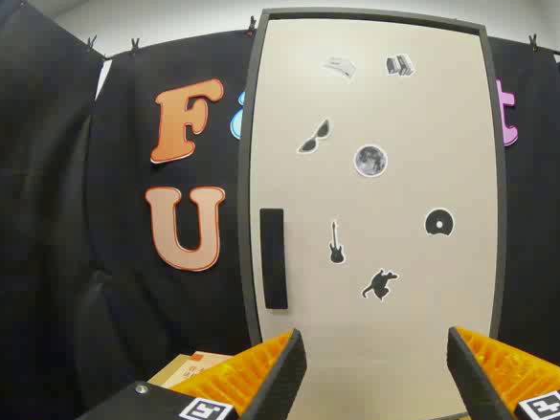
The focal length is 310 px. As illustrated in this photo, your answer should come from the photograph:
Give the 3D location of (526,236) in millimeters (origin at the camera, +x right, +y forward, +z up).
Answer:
(812, 814, -113)

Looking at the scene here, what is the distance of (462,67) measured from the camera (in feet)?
1.180

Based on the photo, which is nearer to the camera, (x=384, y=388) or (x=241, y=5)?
(x=384, y=388)

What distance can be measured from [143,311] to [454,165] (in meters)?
1.160

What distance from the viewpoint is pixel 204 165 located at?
100.0 centimetres

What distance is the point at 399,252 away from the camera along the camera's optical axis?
0.372 meters

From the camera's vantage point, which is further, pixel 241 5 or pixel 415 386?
pixel 241 5

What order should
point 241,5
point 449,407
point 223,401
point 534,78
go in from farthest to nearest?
point 241,5 > point 534,78 > point 449,407 > point 223,401

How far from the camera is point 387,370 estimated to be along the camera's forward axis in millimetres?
372

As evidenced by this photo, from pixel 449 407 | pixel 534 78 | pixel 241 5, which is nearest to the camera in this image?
pixel 449 407

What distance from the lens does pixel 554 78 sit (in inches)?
31.19

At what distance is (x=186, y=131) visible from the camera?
1.018 m

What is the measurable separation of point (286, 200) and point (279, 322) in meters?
0.180

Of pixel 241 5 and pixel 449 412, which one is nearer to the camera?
pixel 449 412

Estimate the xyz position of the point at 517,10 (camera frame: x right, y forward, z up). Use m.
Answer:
(1.200, 1.022, 1.333)

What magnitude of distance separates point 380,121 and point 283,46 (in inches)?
7.46

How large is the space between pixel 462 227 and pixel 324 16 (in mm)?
411

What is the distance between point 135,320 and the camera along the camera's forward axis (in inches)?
42.02

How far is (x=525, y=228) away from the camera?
2.675ft

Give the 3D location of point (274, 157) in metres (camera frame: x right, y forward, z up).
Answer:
(-0.009, 0.390, 0.075)

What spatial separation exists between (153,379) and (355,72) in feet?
3.058

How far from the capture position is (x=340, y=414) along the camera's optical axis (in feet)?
1.250

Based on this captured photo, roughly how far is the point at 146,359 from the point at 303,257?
1091mm
